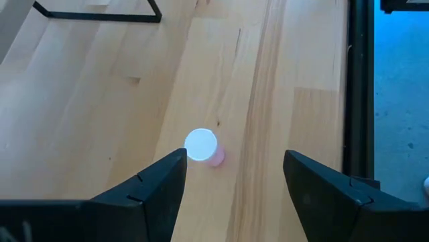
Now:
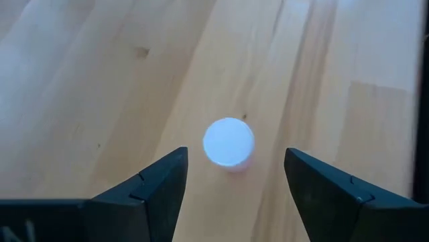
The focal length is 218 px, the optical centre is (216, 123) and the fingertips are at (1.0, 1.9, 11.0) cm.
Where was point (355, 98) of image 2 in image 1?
[298, 101]
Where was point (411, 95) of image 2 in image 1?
[337, 93]
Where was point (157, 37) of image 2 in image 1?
[144, 68]
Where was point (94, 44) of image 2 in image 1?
[95, 77]
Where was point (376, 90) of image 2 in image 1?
[313, 93]
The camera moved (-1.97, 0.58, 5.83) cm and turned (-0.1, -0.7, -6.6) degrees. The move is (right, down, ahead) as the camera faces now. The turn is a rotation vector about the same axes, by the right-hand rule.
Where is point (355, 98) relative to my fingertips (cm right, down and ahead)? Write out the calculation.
Same point in image 1: (298, 101)
Lens distortion: small
Corrected for the turn = (298, 101) rotated by (0.1, 0.7, 6.6) degrees = (303, 110)
Shift in x = 303 - 355 = -52 px
Pixels from centre = 303 - 216 = 87 px
Depth = (focal length · move right - pixels from centre · move ahead) / shift = (218 · (-1.97) - 87 · 5.83) / (-52) = (-429.46 - 507.21) / (-52) = -936.67 / (-52) = 18.0 cm
Right of the camera = (x - centre x) · depth / focal length = (355 - 216) · 18.0 / 218 = 11.5 cm
Down from the camera = (y - centre y) · depth / focal length = (98 - 123) · 18.0 / 218 = -2.1 cm
Offset = (right, down, depth) - fingertips = (11.5, -2.1, 18.0) - (1.0, 1.9, 11.0) = (10.5, -4.0, 7.0) cm
Is that point where the fingertips would close? no
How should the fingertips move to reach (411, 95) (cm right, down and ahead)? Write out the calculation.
Same point in image 1: (337, 93)
Lens distortion: small
Corrected for the turn = (337, 93) rotated by (0.1, 0.7, 6.6) degrees = (343, 107)
Shift in x = 343 - 411 = -68 px
Pixels from centre = 343 - 216 = 127 px
Depth = (focal length · move right - pixels from centre · move ahead) / shift = (218 · (-1.97) - 127 · 5.83) / (-68) = (-429.46 - 740.41) / (-68) = -1169.87 / (-68) = 17.2 cm
Right of the camera ≈ 15.6 cm
Down from the camera ≈ -2.2 cm
Offset = (right, down, depth) - fingertips = (15.6, -2.2, 17.2) - (1.0, 1.9, 11.0) = (14.6, -4.1, 6.2) cm
Is that point where the fingertips would close? no
